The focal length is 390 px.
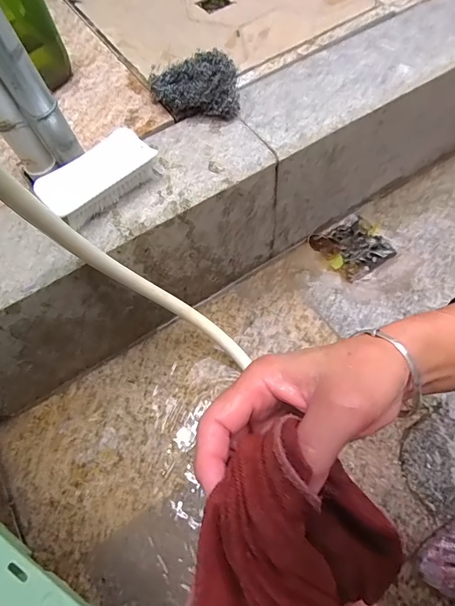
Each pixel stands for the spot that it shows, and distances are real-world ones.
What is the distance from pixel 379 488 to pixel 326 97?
1.530 feet

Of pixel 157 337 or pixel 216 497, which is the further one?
pixel 157 337

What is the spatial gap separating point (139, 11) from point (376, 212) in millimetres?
468

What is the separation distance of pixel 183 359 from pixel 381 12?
1.782 ft

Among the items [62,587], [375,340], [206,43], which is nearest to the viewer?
[375,340]

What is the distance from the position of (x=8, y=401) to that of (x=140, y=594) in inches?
10.87

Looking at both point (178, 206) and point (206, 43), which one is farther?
point (206, 43)

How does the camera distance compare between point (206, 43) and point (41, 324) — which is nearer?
point (41, 324)

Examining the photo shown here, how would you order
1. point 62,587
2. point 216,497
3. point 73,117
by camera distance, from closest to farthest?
point 216,497 → point 62,587 → point 73,117

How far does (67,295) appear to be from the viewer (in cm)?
40.7

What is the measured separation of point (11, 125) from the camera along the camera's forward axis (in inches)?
14.99

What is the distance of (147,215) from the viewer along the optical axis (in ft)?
1.32

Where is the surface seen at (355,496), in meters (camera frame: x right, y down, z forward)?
(0.067, 0.102, 0.204)

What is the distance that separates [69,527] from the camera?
462mm

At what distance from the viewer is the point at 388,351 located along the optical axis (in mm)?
218

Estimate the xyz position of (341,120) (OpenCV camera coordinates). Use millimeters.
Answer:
(132, -211, 447)

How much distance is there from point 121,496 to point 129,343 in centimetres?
19.4

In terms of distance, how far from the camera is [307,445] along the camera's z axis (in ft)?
0.60

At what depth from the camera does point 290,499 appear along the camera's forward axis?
0.554 ft

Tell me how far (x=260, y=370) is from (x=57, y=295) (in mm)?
271

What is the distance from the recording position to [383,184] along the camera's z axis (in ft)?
2.04

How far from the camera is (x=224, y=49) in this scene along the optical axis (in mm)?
518

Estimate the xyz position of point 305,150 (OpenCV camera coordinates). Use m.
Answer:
(0.090, -0.177, 0.448)
